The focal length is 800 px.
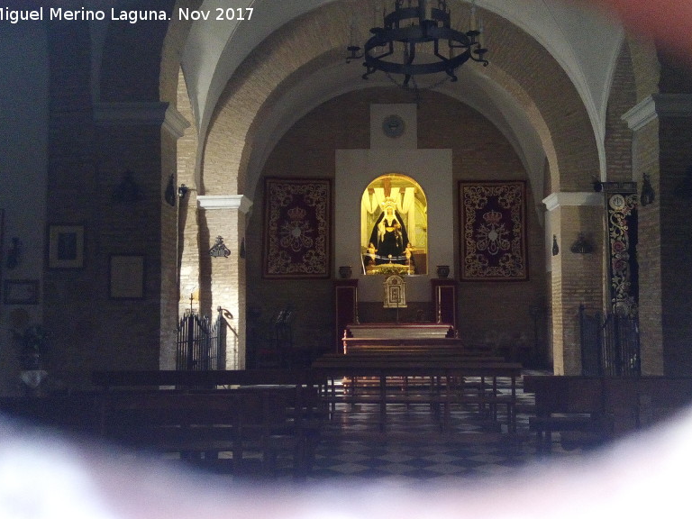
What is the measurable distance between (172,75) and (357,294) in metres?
9.84

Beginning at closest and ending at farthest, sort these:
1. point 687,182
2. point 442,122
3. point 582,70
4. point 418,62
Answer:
point 687,182
point 582,70
point 418,62
point 442,122

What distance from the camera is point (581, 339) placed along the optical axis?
12269 mm

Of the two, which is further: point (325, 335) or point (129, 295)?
point (325, 335)

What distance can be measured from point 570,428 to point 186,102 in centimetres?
826

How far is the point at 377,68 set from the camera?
8955 millimetres

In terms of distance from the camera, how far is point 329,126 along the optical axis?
1852 centimetres

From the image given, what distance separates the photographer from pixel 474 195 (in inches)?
728

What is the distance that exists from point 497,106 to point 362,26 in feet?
18.3

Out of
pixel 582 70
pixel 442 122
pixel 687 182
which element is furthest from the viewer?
pixel 442 122

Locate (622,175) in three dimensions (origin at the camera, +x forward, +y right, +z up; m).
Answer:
(12.73, 4.43, 1.35)

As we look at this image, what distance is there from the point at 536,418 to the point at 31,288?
535cm

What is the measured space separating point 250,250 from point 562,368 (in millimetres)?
8015

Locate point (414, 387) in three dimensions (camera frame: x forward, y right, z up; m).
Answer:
(12.52, 1.08, -2.01)

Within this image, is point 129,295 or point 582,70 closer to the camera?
point 129,295

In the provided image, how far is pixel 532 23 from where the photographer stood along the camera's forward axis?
41.3 ft

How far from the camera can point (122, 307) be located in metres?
8.48

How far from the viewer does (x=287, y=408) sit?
7.26 meters

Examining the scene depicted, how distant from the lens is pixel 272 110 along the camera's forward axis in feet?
50.5

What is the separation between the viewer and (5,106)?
8683 millimetres

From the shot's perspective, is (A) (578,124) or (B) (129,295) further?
(A) (578,124)

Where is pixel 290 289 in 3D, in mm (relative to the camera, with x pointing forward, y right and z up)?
(18258, -1259, -687)

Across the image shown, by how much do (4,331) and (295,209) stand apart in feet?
34.2
